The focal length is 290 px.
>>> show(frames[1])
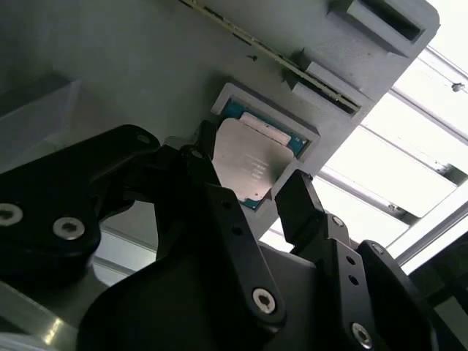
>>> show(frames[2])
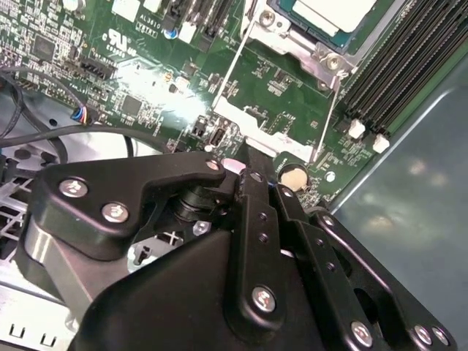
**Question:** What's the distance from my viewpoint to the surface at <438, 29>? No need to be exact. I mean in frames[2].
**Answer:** 164 mm.

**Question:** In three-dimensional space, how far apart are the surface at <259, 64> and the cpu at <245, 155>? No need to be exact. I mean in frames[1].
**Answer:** 47 mm.

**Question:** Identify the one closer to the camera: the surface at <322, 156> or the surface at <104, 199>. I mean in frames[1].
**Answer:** The surface at <104, 199>.

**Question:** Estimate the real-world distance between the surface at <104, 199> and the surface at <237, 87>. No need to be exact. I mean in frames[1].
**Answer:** 83 mm.

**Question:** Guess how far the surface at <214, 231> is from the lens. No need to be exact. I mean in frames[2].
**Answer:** 89 mm.

